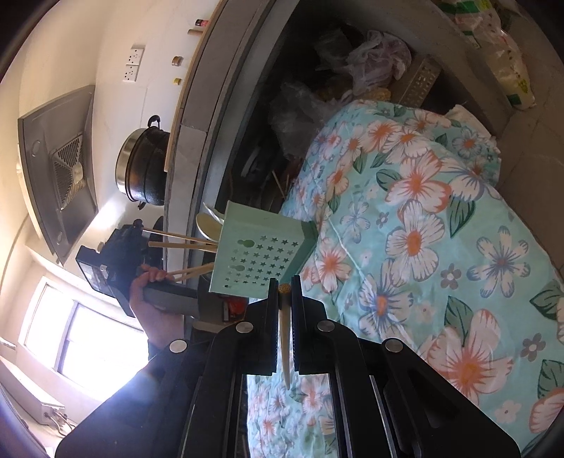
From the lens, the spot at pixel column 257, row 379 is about 35.8 centimeters away.
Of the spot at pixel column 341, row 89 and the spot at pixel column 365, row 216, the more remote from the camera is the spot at pixel column 341, row 89.
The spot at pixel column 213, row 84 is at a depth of 27.6 centimeters.
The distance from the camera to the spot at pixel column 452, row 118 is 29.9 centimeters.
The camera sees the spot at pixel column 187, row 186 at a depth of 40.3 centimeters.
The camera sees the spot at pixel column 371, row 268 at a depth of 19.1 centimeters.
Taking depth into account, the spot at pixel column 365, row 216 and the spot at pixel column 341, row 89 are 48.6 centimeters apart.
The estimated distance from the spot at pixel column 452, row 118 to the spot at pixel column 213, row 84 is 45.6 centimeters.
